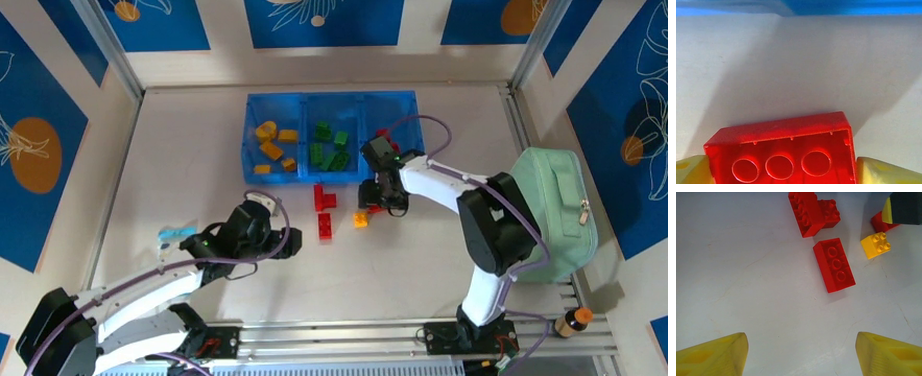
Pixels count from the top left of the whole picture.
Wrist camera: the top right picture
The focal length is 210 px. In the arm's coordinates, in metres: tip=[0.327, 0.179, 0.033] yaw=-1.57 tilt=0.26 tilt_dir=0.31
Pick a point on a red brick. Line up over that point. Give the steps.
Red brick: at (781, 159)
Going straight down, the gripper lands at: (783, 166)
Gap right in the picture ≈ -0.001 m
Gap up in the picture ≈ 0.005 m
Picture right, in the arm's axes = (cos(yaw), sin(yaw)) = (cos(-1.57), sin(-1.57)) = (0.001, -1.000)
Picture up, in the arm's axes = (-sin(yaw), cos(yaw)) = (1.000, 0.001)
Move = gap right × picture right + gap up × picture up = -0.001 × (0.001, -1.000) + 0.005 × (1.000, 0.001) = (0.005, 0.001) m
Goal = tip + move = (0.327, 0.179) + (0.005, 0.001) = (0.332, 0.180) m
Distance to move = √(0.005² + 0.001²) = 0.005 m
Lined up already (within 0.02 m)? 0.005 < 0.02, so yes
